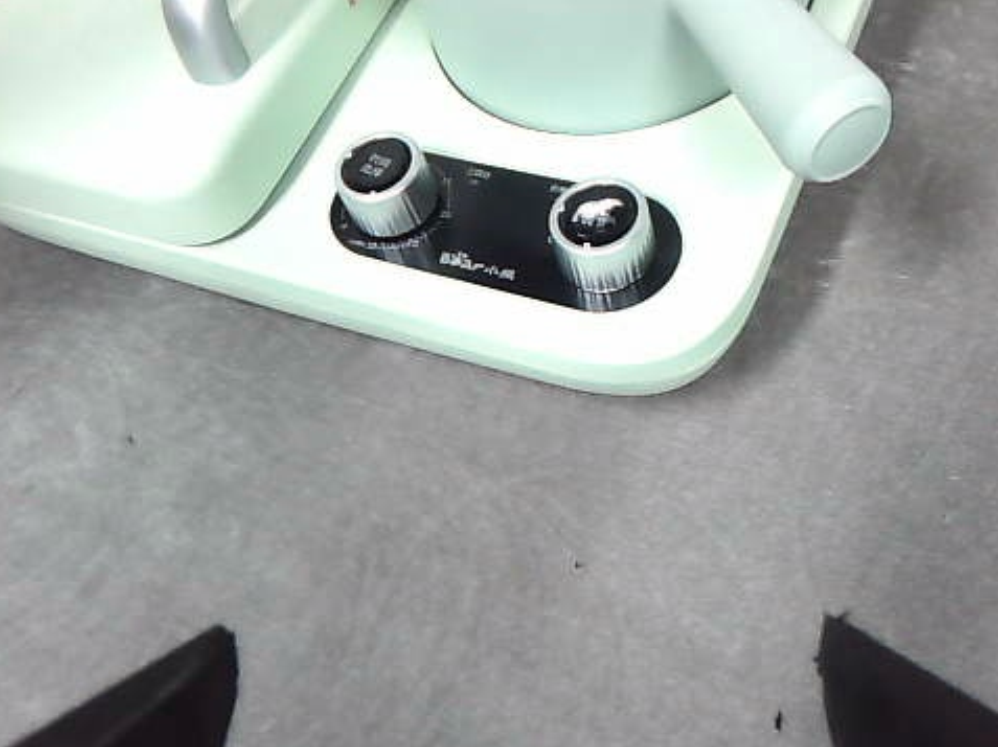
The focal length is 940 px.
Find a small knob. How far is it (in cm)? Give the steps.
Position in the image: (388, 180)
Edges: (361, 143), (413, 229)
Size in the image = sqrt((413 - 361)^2 + (229 - 143)^2) = 100 px
Physical size ≈ 3.6 cm
Distance from the camera = focal length * physical size / size in the image = 940 * 3.6 / 100 = 33.8 cm
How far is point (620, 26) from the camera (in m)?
0.30
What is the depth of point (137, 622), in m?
0.36
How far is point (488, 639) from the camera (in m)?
0.33
